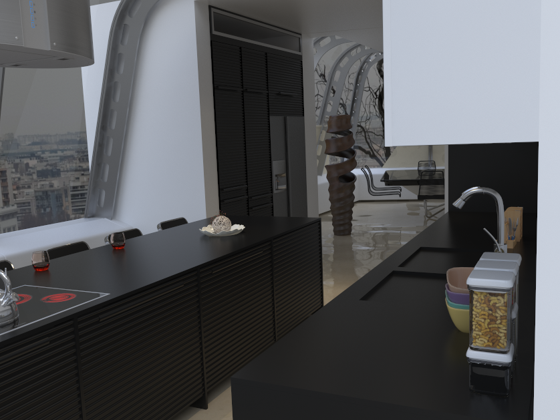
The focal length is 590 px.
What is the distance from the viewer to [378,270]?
119 inches

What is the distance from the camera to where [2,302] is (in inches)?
92.9

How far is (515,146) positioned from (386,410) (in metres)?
3.78

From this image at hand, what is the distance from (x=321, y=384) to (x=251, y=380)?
21 cm

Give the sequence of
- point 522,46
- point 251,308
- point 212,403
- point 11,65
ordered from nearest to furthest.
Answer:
1. point 522,46
2. point 11,65
3. point 212,403
4. point 251,308

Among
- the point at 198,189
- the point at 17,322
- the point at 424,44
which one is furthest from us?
the point at 198,189

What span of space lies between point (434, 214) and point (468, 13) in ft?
31.2

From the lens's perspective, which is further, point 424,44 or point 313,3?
point 313,3

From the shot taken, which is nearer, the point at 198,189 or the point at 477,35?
the point at 477,35

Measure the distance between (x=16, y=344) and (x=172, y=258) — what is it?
55.4 inches

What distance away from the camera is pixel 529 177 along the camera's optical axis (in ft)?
15.7

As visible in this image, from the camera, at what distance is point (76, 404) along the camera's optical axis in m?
2.49

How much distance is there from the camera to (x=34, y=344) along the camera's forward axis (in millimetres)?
2275

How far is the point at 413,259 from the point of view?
11.0ft

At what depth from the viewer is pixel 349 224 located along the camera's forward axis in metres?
9.10

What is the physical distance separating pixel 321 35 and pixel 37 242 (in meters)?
4.75

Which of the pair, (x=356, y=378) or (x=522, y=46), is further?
(x=356, y=378)

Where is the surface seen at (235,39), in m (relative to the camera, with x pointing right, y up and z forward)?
(-0.49, 1.86, 6.47)

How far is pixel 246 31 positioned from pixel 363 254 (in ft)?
10.6

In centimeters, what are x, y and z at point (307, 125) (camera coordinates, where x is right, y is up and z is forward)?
(37, 117, 825)

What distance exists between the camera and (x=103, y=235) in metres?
6.11

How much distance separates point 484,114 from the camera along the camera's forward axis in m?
1.35

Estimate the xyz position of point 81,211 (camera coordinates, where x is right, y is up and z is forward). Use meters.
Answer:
(-2.19, -0.01, 6.52)
